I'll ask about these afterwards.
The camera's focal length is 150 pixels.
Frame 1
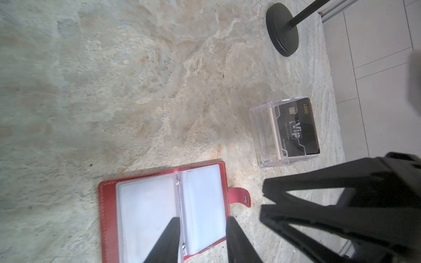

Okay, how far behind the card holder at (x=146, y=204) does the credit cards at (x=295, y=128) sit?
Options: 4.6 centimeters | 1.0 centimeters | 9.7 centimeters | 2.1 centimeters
9.7 centimeters
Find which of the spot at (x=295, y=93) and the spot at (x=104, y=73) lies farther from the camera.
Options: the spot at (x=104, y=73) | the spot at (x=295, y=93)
the spot at (x=295, y=93)
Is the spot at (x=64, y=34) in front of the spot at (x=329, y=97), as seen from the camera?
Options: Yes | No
Yes
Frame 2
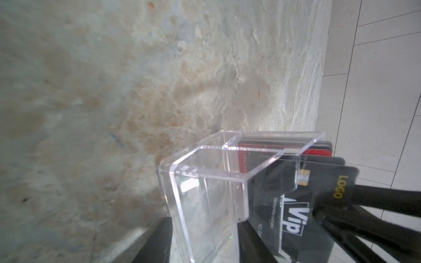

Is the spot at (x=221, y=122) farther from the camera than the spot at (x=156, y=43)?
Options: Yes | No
Yes
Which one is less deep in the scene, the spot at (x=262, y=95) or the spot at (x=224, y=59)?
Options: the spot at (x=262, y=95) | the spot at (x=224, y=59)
the spot at (x=224, y=59)
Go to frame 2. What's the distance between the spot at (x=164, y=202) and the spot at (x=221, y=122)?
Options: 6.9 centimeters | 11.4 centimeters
6.9 centimeters
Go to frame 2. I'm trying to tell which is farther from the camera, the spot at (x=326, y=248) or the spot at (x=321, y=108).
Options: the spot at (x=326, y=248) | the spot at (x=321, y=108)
the spot at (x=321, y=108)
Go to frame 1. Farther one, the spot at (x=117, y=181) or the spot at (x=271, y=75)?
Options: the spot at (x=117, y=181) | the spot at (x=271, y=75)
the spot at (x=271, y=75)
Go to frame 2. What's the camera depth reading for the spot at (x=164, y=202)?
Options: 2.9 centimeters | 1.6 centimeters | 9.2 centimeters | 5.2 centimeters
9.2 centimeters
